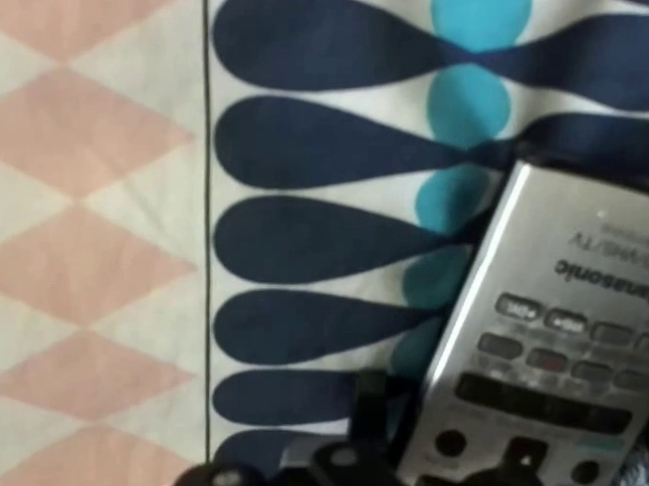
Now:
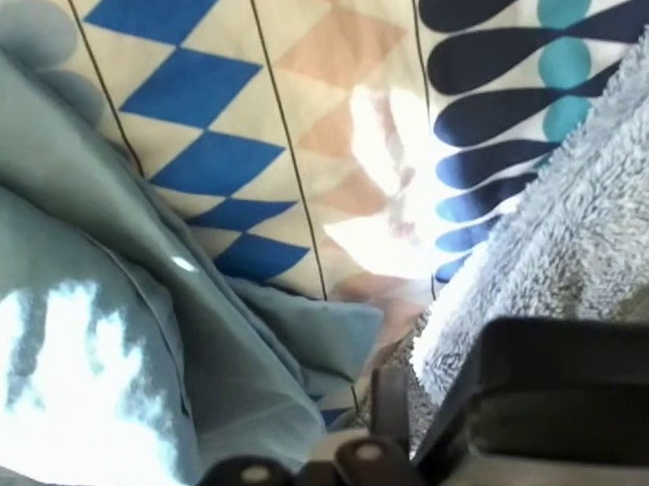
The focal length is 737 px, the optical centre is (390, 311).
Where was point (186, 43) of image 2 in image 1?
out of view
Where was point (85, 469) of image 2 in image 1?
out of view
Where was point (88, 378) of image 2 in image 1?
out of view
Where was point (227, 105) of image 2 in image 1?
out of view
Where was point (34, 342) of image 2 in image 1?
out of view
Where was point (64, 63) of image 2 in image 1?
out of view
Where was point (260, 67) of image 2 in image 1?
out of view
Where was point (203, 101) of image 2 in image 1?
out of view
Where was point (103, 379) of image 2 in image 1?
out of view
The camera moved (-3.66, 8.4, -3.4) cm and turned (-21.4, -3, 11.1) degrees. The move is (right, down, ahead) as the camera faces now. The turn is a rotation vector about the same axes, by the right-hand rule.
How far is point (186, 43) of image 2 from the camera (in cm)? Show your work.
In image 1: out of view, so can't triangulate
Depth by eye: about 20.6 cm
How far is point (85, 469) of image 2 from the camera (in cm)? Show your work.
In image 1: out of view, so can't triangulate
Depth by eye: about 23.8 cm
